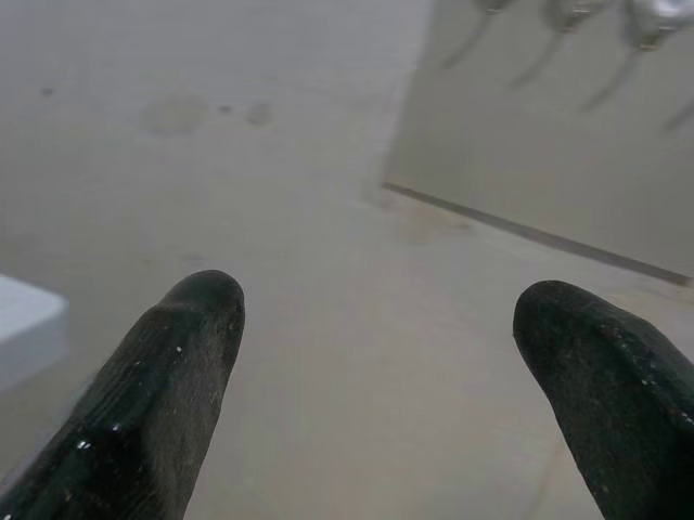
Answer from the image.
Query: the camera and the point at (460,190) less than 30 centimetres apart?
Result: No.
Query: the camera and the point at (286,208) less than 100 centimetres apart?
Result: Yes.
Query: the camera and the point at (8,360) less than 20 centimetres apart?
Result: No.
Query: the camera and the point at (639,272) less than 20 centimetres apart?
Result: No.
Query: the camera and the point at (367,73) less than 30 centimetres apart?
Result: No.
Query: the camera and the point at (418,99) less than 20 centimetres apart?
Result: No.
